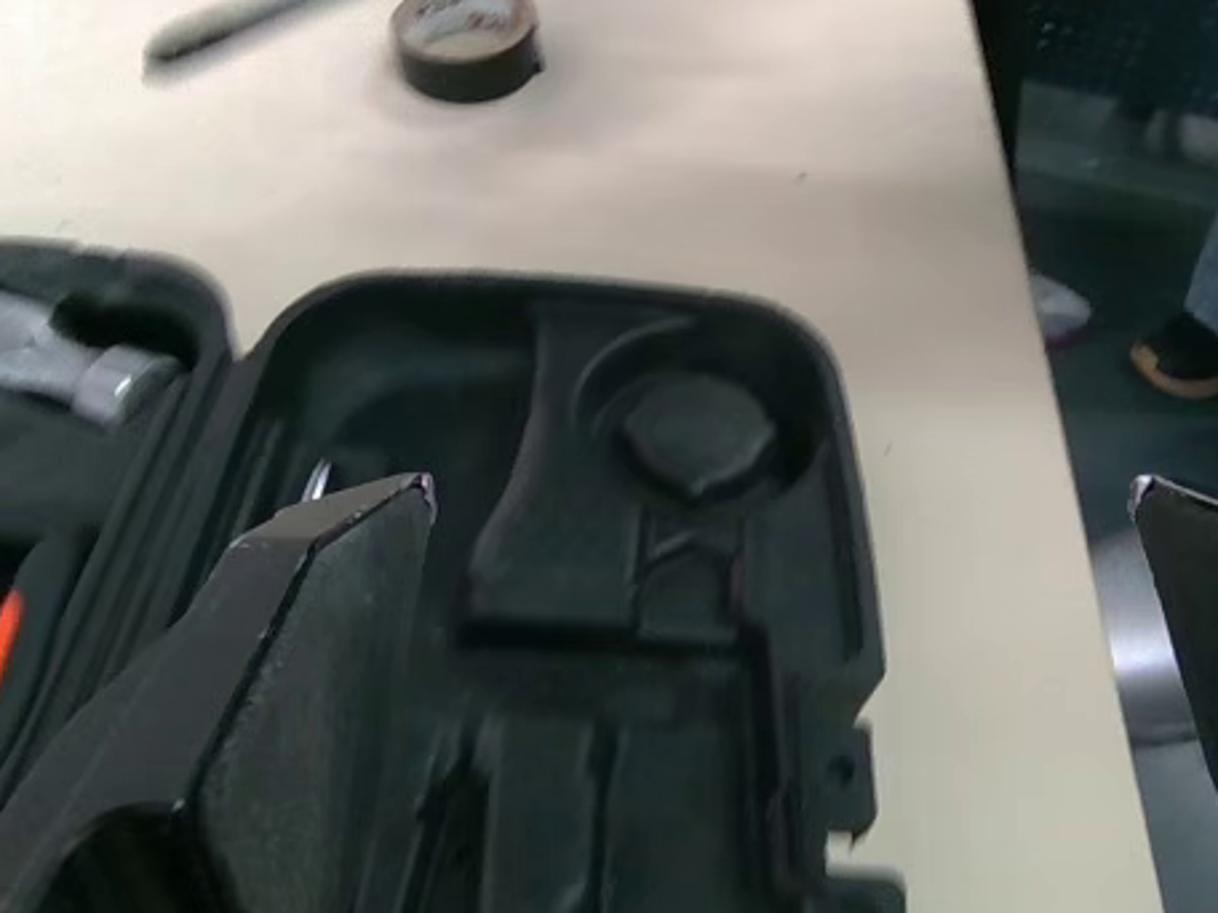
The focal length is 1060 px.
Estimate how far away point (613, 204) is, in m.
0.328
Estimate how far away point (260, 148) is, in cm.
32.9
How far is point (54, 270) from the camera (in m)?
0.264
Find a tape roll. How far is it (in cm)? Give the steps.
Pixel: (468, 44)
Edges: (394, 49), (535, 34)
Size in the image = √((535 − 394)² + (49 − 34)²) = 142 px
Physical size ≈ 4.8 cm
Distance = focal length × physical size ÷ size in the image = 1060 × 4.8 ÷ 142 = 35.8 cm
